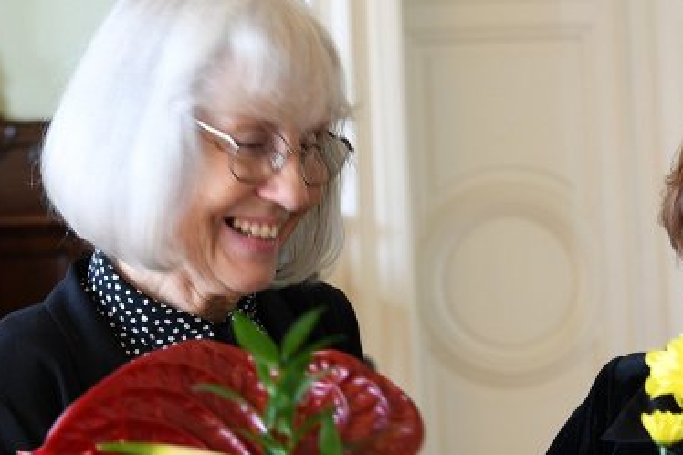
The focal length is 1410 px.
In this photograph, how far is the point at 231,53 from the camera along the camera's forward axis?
1046mm

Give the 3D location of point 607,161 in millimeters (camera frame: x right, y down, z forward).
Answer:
(701, -173, 3708)

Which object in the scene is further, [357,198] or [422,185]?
[422,185]

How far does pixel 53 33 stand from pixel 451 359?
1.32 meters

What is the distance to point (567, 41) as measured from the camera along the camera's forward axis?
12.3ft

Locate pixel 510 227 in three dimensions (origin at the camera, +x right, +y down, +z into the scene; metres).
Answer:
(0.45, 0.00, 3.71)

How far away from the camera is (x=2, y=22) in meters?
3.13

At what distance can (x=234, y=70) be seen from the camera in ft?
3.43

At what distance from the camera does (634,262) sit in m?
3.68

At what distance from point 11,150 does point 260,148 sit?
2.17 metres

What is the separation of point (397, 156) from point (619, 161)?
0.85 m

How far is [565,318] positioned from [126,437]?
310 cm

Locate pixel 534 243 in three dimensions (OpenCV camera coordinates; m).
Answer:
(0.51, 0.04, 3.71)

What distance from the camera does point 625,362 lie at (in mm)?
1430

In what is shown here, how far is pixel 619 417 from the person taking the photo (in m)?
1.27

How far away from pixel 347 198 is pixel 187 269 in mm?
1969

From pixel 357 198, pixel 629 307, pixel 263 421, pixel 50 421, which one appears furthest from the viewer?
pixel 629 307

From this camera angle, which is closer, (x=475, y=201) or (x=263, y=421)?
(x=263, y=421)

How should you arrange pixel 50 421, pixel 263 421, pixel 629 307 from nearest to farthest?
pixel 263 421, pixel 50 421, pixel 629 307

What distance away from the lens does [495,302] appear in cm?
369

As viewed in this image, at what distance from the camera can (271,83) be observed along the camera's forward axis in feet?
3.41

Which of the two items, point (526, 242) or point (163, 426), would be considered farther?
point (526, 242)

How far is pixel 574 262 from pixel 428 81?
61 centimetres
